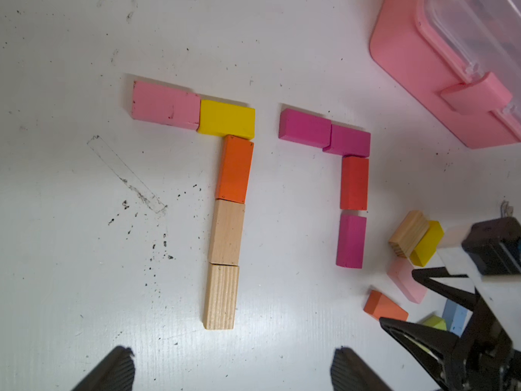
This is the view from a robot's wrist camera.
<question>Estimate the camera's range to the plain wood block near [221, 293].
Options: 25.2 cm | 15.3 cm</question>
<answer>25.2 cm</answer>
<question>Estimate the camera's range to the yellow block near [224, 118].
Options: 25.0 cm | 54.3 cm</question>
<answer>25.0 cm</answer>
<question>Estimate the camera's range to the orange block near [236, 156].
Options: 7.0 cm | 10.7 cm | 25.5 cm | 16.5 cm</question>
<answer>25.5 cm</answer>
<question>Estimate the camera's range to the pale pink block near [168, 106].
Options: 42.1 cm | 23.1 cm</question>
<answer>23.1 cm</answer>
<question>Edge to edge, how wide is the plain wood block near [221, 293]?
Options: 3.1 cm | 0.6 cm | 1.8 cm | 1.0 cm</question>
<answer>3.1 cm</answer>
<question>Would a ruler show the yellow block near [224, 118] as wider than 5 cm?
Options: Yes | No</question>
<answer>No</answer>
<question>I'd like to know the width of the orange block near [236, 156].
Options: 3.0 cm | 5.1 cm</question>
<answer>3.0 cm</answer>
